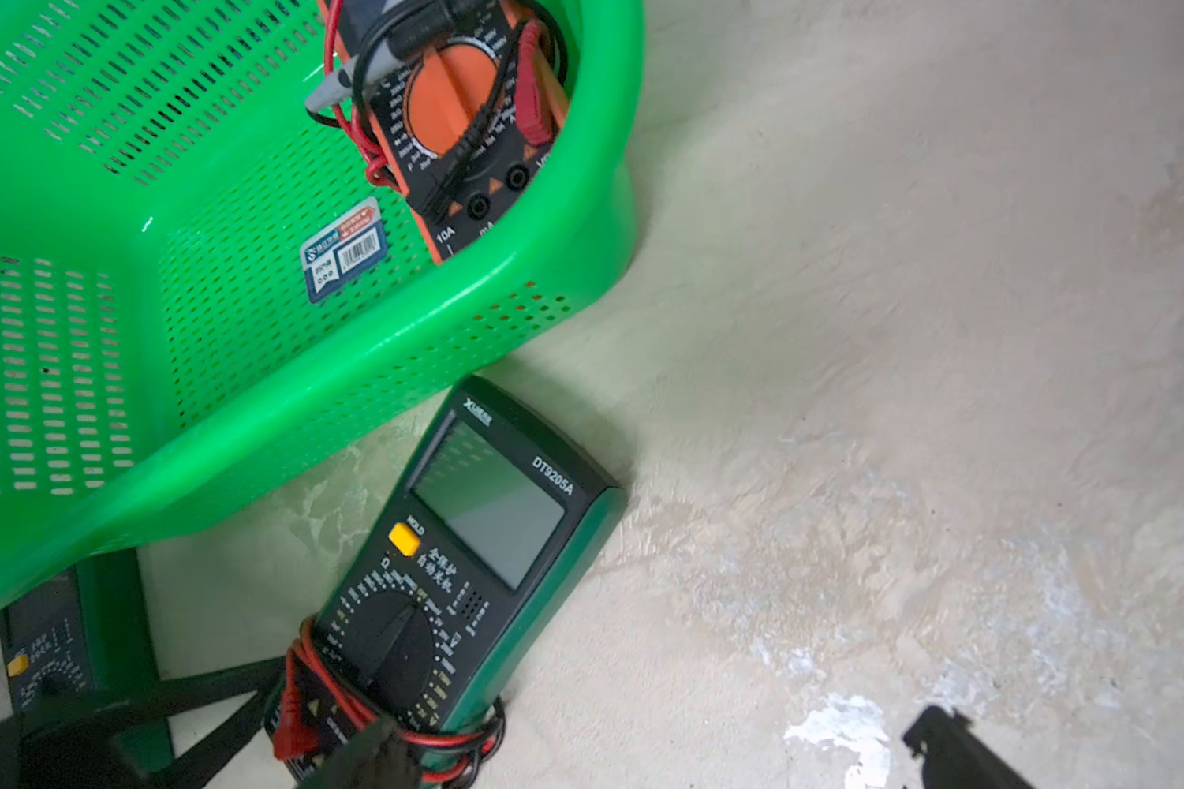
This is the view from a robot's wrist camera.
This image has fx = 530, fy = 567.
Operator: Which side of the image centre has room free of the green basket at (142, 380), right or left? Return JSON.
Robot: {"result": "right"}
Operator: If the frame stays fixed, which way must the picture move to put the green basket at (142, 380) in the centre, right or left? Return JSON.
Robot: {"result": "right"}
